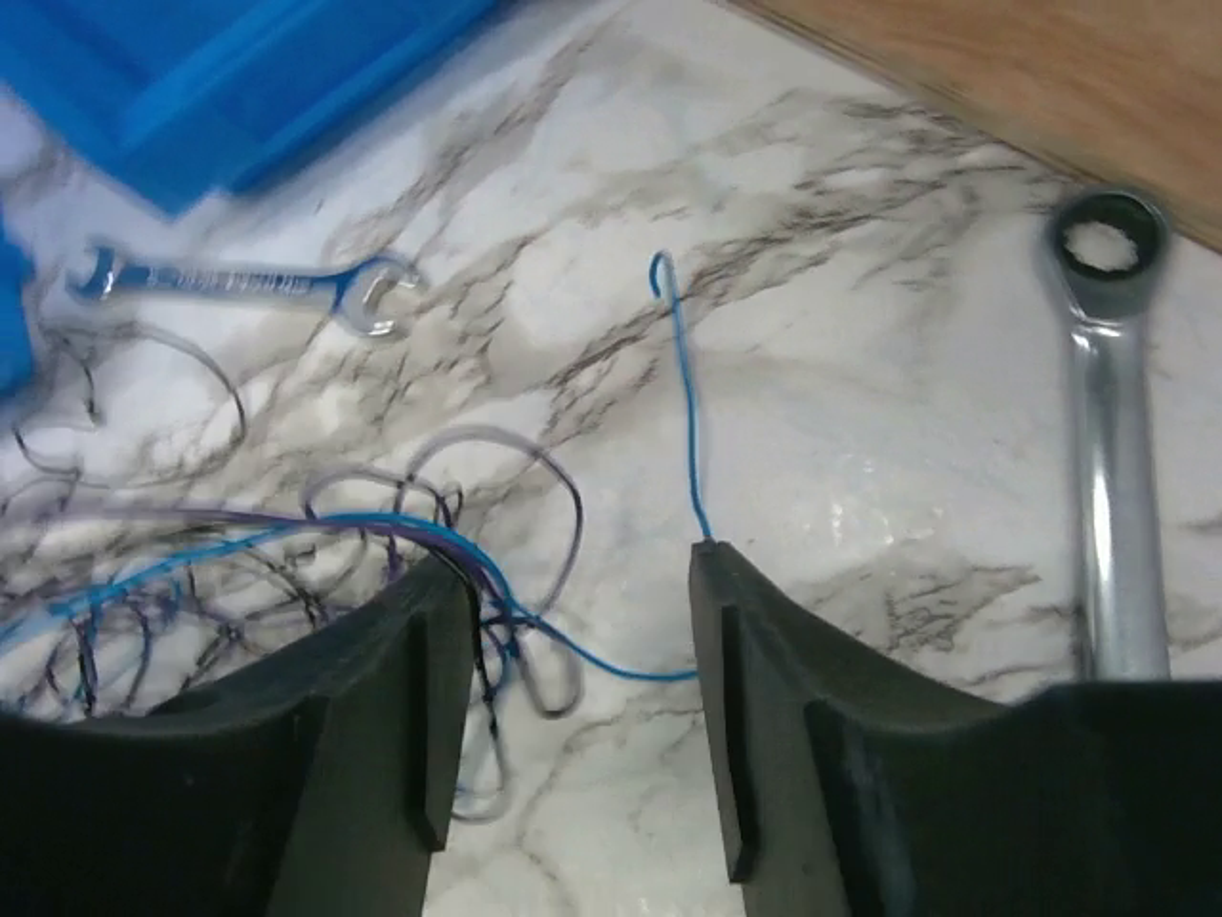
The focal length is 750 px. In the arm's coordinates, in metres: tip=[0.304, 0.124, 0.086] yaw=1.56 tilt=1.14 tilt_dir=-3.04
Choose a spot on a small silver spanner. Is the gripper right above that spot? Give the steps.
Small silver spanner: at (249, 283)
Spot straight below the gripper: (654, 590)
Offset right in the picture ≈ -0.146 m
Offset up in the picture ≈ 0.114 m
Picture right, in the arm's axes = (cos(yaw), sin(yaw)) = (cos(1.56), sin(1.56)) = (0.011, 1.000)
Picture up, in the arm's axes = (-sin(yaw), cos(yaw)) = (-1.000, 0.011)
Move = offset right × picture right + offset up × picture up = -0.146 × (0.011, 1.000) + 0.114 × (-1.000, 0.011) = (-0.116, -0.145) m
Goal = tip + move = (0.304, 0.124) + (-0.116, -0.145) = (0.188, -0.021) m
Distance to move = √((-0.116)² + (-0.145)²) = 0.186 m
Lined up (within 0.02 m)? 0.186 ≥ 0.02, so no
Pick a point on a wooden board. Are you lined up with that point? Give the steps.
Wooden board: at (1032, 77)
Spot straight below the gripper: (654, 590)
Offset right in the picture ≈ 0.116 m
Offset up in the picture ≈ 0.139 m
Picture right, in the arm's axes = (cos(yaw), sin(yaw)) = (cos(1.56), sin(1.56)) = (0.011, 1.000)
Picture up, in the arm's axes = (-sin(yaw), cos(yaw)) = (-1.000, 0.011)
Move = offset right × picture right + offset up × picture up = 0.116 × (0.011, 1.000) + 0.139 × (-1.000, 0.011) = (-0.138, 0.118) m
Goal = tip + move = (0.304, 0.124) + (-0.138, 0.118) = (0.166, 0.242) m
Distance to move = √((-0.138)² + 0.118²) = 0.182 m
Lined up (within 0.02 m)? 0.182 ≥ 0.02, so no
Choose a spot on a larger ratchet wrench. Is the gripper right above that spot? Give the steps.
Larger ratchet wrench: at (1117, 440)
Spot straight below the gripper: (654, 590)
Offset right in the picture ≈ 0.125 m
Offset up in the picture ≈ 0.033 m
Picture right, in the arm's axes = (cos(yaw), sin(yaw)) = (cos(1.56), sin(1.56)) = (0.011, 1.000)
Picture up, in the arm's axes = (-sin(yaw), cos(yaw)) = (-1.000, 0.011)
Move = offset right × picture right + offset up × picture up = 0.125 × (0.011, 1.000) + 0.033 × (-1.000, 0.011) = (-0.032, 0.125) m
Goal = tip + move = (0.304, 0.124) + (-0.032, 0.125) = (0.272, 0.249) m
Distance to move = √((-0.032)² + 0.125²) = 0.129 m
Lined up (within 0.02 m)? 0.129 ≥ 0.02, so no
